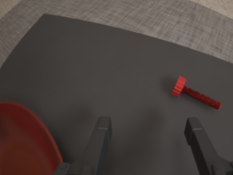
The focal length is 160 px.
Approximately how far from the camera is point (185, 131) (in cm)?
12.5

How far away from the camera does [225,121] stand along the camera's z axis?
159mm

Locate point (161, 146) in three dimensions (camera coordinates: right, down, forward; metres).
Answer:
(0.046, 0.064, 0.159)

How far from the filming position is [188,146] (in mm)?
154

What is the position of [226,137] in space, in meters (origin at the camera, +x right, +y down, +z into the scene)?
(0.127, 0.062, 0.150)

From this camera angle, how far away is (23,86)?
214mm

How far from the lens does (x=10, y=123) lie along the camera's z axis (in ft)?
0.557

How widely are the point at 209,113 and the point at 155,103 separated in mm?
68

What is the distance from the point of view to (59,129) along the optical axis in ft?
0.591

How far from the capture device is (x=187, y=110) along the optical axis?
0.566 ft

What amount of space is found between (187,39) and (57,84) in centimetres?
20.1

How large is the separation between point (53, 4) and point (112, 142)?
1.005 feet

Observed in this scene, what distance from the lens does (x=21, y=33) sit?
27.1 cm

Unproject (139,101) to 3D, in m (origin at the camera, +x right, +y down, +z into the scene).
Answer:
(0.027, 0.017, 0.185)

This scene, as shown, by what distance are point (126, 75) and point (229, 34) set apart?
0.660 feet

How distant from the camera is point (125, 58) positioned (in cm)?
21.4
